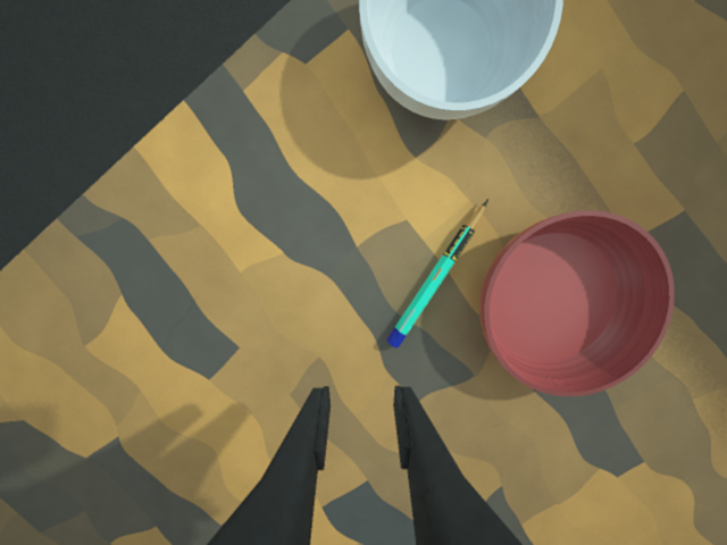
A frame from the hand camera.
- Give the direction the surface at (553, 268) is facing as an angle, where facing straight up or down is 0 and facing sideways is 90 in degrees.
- 0°.
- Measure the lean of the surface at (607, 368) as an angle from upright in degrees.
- 16°.
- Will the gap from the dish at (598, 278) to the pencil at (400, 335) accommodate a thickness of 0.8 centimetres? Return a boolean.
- True
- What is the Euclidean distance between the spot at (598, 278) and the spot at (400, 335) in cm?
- 11.6 centimetres.
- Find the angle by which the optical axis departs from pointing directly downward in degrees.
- 7°.
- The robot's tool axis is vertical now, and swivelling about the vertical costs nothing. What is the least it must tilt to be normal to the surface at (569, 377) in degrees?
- 69°.
